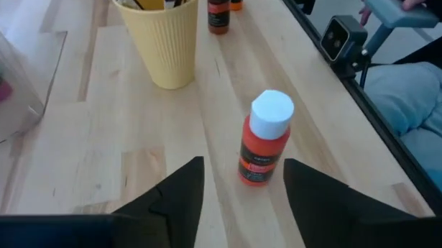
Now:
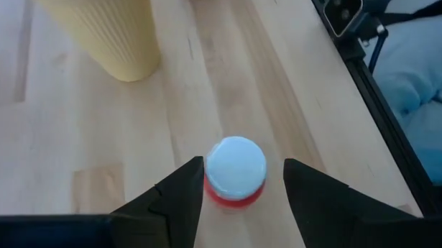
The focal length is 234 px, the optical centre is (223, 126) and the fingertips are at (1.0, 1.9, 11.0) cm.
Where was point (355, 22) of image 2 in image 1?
[345, 49]
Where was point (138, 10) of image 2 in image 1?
[190, 30]
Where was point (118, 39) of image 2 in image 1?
[173, 49]
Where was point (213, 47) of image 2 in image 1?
[235, 68]
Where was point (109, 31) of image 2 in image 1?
[169, 43]
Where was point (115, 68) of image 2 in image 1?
[160, 77]
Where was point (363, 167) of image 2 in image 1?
[365, 156]
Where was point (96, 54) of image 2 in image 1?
[152, 62]
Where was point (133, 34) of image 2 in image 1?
[183, 48]
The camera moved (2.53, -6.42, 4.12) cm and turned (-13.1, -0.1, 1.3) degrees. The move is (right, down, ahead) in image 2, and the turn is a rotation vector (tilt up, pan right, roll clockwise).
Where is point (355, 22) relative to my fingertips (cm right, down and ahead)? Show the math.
In image 1: (345, 49)
Lens distortion: small
With the camera's turn undone = (345, 49) rotated by (13.1, 0.1, -1.3) degrees = (357, -20)
Parallax in y = -20 - 22 = -42 px
Pixels from centre = -20 - 126 = -146 px
Depth = (focal length * move down - pixels from centre * move ahead) / parallax = (234 * (-6.42) - (-146) * 4.12) / (-42) = (-1502.28 - (-601.52)) / (-42) = -900.76 / (-42) = 21.4 cm
Right of the camera ≈ 12.3 cm
Down from the camera ≈ -9.7 cm
From the fingertips = (right, down, depth) - fingertips = (12.3, -9.7, 21.4) - (1.0, 1.9, 11.0) = (11.3, -11.6, 10.4) cm
Would the fingertips close on that exact spot? no
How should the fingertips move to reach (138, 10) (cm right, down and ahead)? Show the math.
In image 1: (190, 30)
Lens distortion: small
With the camera's turn undone = (190, 30) rotated by (13.1, 0.1, -1.3) degrees = (183, -39)
Parallax in y = -39 - 10 = -49 px
Pixels from centre = -39 - 126 = -165 px
Depth = (focal length * move down - pixels from centre * move ahead) / parallax = (234 * (-6.42) - (-165) * 4.12) / (-49) = (-1502.28 - (-679.8)) / (-49) = -822.48 / (-49) = 16.8 cm
Right of the camera = (x - centre x) * depth / focal length = (138 - 223) * 16.8 / 234 = -6.1 cm
Down from the camera = (y - centre y) * depth / focal length = (10 - 126) * 16.8 / 234 = -8.3 cm
From the fingertips = (right, down, depth) - fingertips = (-6.1, -8.3, 16.8) - (1.0, 1.9, 11.0) = (-7.1, -10.2, 5.8) cm
Would the fingertips close on that exact spot? no
